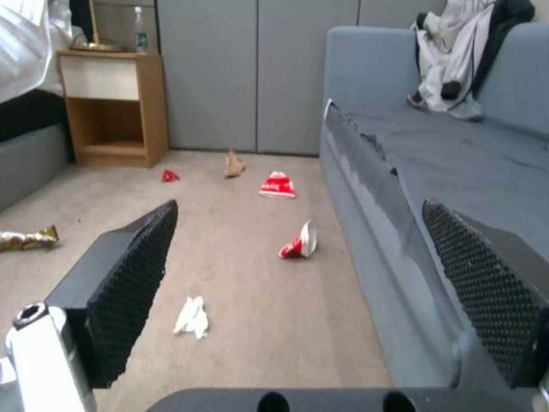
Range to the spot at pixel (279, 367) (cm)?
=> About 57.4 cm.
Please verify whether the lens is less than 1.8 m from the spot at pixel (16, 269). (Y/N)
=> Y
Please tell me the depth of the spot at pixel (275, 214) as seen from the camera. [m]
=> Its depth is about 1.158 m.
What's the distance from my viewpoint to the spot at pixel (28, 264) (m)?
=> It's 0.841 m away.
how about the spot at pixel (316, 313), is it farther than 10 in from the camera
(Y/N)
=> Y
